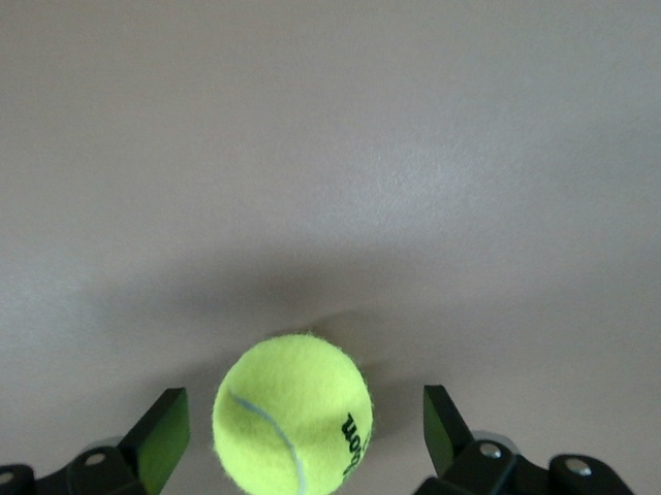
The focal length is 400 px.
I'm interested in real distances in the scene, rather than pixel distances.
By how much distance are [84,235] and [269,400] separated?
13.6cm

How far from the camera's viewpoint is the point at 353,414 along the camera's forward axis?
0.523 feet

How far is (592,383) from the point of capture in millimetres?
200

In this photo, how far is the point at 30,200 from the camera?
0.208 metres

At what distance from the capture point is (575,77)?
19.6cm

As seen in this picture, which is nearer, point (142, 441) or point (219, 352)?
point (142, 441)

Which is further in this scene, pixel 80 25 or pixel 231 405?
pixel 80 25

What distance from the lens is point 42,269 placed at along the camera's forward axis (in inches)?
8.23

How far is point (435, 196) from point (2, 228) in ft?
0.743

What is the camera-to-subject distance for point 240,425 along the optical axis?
15.3 cm

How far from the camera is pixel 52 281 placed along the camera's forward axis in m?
0.209

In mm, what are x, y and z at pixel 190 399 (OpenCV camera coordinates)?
(-75, 79, 209)

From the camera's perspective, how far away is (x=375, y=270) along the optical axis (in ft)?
0.664

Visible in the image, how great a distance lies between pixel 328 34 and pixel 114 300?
176 millimetres

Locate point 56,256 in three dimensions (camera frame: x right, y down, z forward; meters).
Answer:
(-0.146, 0.004, 0.208)

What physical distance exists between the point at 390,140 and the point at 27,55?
194 millimetres

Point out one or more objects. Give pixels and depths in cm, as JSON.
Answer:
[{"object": "ball", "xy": [291, 415], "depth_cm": 15.0}]
